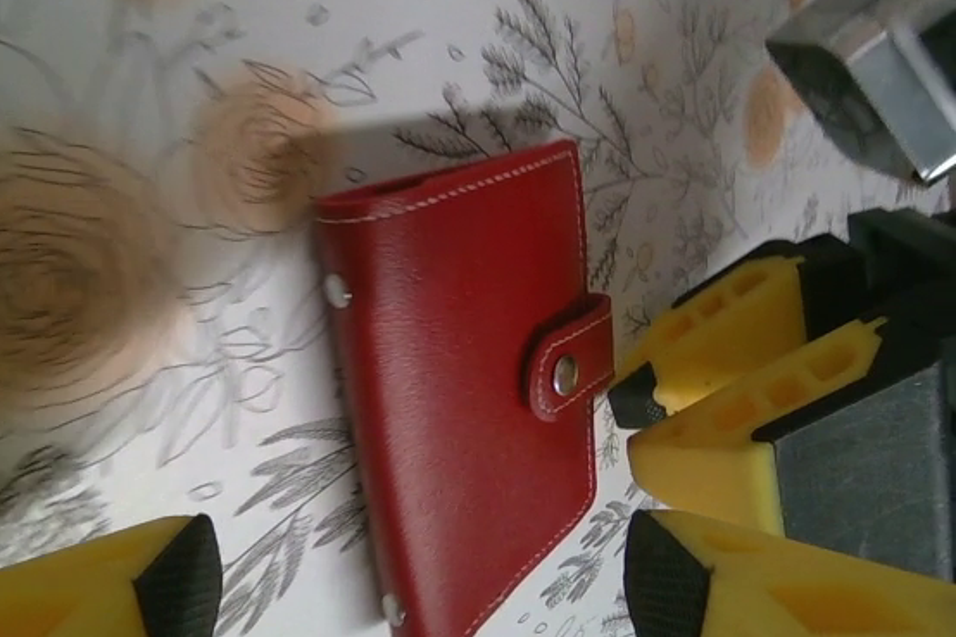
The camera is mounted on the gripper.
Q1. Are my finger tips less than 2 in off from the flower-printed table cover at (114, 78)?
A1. No

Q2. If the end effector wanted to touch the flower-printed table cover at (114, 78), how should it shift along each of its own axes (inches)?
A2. left 1.8 / up 2.3 / forward 1.4

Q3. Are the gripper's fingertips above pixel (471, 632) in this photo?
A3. Yes

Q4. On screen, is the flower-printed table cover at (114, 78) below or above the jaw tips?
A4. Above

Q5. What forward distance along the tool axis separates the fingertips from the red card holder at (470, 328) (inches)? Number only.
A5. 2.0

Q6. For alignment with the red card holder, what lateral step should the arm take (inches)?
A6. right 0.4

